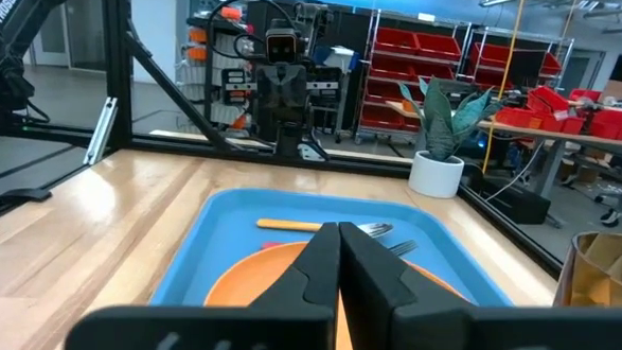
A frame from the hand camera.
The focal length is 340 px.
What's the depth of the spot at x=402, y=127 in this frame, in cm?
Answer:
416 cm
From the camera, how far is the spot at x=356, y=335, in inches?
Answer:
3 in
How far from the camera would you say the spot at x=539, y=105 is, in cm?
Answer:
241 cm
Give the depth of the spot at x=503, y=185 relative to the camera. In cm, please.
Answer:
287 cm
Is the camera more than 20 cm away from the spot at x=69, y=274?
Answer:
yes
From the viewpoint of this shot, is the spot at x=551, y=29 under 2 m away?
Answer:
no
